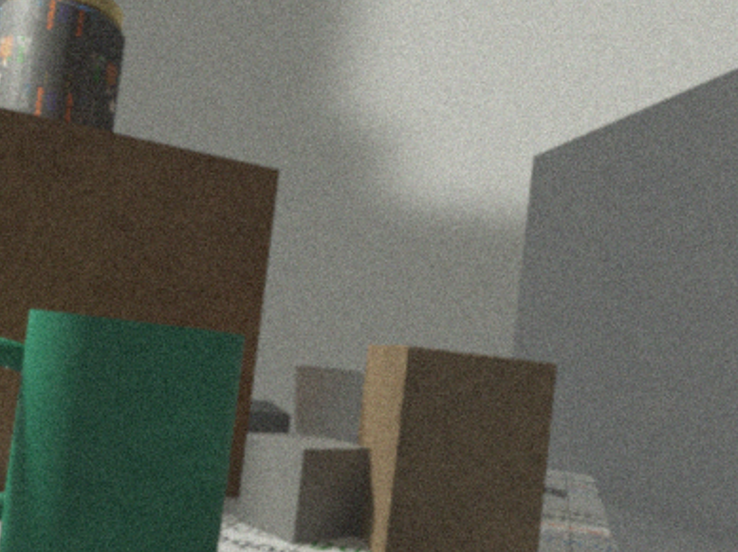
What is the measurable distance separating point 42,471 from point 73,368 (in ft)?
0.117

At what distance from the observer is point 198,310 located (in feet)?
1.356

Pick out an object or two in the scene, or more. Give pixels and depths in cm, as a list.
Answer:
- cube [302, 486]: 33.6 cm
- jar [59, 52]: 48.6 cm
- cup [329, 401]: 57.4 cm
- box [454, 461]: 31.7 cm

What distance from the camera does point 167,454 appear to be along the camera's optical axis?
237 millimetres

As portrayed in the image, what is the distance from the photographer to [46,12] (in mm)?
485

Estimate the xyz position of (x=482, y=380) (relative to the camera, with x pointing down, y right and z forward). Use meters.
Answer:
(0.048, 0.052, 0.323)

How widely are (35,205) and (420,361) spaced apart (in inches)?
8.74

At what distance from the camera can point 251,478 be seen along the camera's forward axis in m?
0.360

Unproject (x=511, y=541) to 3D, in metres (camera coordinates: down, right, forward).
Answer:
(0.120, 0.064, 0.319)

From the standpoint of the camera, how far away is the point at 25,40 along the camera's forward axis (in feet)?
1.584

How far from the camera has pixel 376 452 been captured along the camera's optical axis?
1.159 ft

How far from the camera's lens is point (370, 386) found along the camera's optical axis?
39.1 cm

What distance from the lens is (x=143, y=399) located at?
0.768ft

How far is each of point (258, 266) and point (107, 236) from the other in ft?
0.291

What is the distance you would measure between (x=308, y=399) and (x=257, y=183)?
21.5 cm
